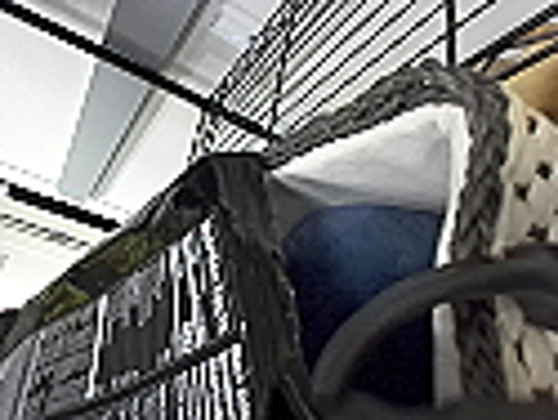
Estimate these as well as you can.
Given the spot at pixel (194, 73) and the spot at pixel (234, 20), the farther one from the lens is the spot at pixel (194, 73).
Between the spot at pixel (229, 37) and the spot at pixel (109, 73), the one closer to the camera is the spot at pixel (229, 37).
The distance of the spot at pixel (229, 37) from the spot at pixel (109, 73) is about 25.6 centimeters.
